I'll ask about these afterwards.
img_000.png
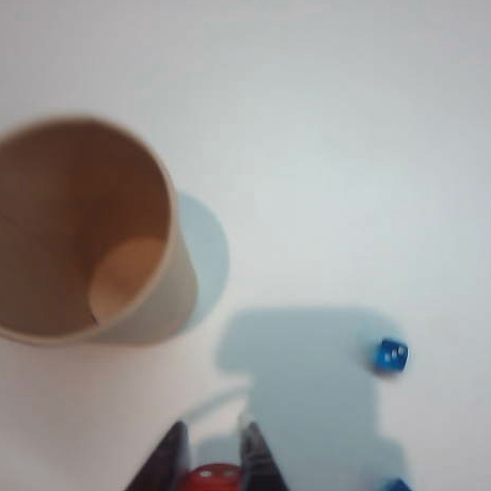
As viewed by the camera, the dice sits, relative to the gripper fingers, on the right.
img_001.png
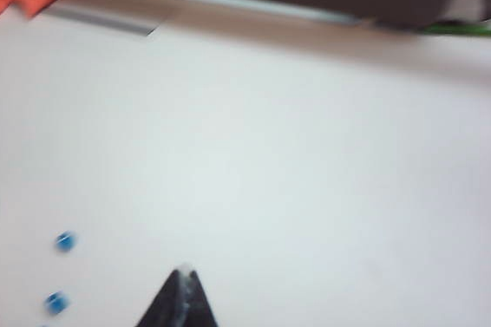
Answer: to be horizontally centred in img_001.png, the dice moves right.
